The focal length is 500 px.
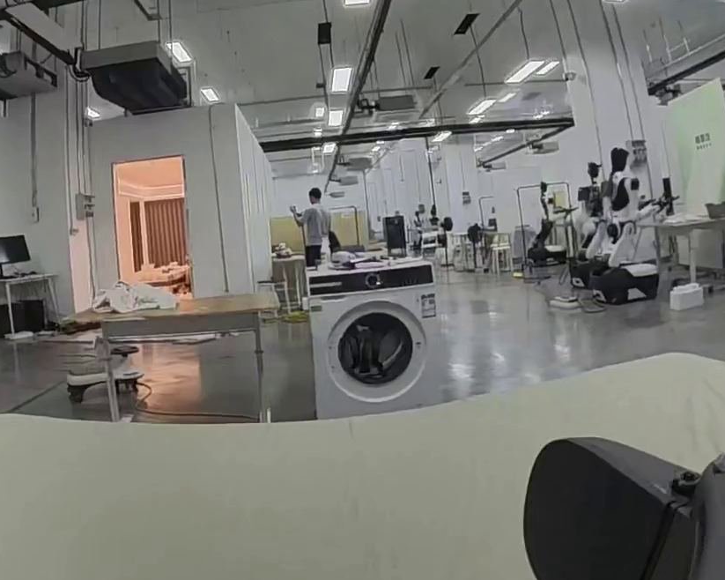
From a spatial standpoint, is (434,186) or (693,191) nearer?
(693,191)

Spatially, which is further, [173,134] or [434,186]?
[434,186]

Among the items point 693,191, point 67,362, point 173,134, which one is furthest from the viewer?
point 173,134

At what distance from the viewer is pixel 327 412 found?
92.35 inches

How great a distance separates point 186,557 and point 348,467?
1.255 ft

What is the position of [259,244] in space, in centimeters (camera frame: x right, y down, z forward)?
(-161.1, -70.3, 771.6)

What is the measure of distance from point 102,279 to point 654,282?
721.6 centimetres

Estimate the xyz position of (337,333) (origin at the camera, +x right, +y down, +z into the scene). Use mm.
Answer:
(-109, 202, 2313)

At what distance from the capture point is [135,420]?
2722mm

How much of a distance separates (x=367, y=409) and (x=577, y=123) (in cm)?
673.6

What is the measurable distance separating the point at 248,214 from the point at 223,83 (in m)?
3.624

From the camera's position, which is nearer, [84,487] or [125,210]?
[84,487]

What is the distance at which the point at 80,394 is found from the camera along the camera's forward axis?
3.052 meters

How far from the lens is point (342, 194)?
8.891 metres

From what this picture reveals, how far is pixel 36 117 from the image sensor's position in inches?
227.05

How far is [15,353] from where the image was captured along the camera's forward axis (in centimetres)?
431.7

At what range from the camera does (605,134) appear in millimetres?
6801

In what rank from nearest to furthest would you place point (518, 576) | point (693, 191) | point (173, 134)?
point (518, 576) < point (693, 191) < point (173, 134)

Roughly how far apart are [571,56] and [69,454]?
325.37 inches

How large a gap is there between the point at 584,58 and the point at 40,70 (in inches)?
312.01

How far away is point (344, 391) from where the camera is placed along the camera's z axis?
2330 mm

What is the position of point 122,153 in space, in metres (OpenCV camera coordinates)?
(-3.610, -2.011, 6.721)

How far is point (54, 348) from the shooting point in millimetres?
4684
